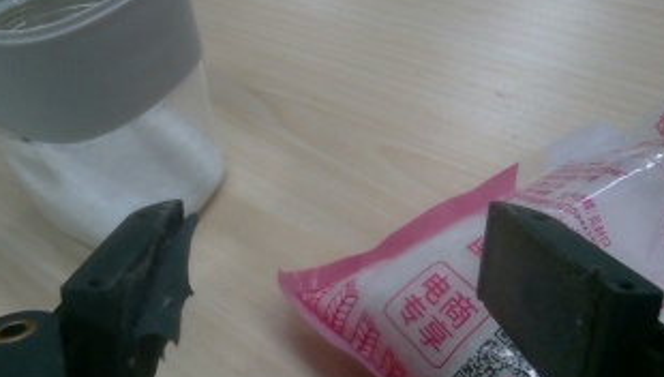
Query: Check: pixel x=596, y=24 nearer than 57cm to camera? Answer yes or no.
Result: Yes
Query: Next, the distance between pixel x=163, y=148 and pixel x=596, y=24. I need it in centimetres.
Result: Estimated: 30.0cm.
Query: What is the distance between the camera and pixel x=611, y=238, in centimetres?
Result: Estimated at 14.2cm.
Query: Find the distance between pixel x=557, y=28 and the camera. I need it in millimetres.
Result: 325mm from the camera.
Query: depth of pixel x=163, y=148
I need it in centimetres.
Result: About 18.1cm from the camera.
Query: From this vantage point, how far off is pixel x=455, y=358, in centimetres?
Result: I'd say 12.6cm.
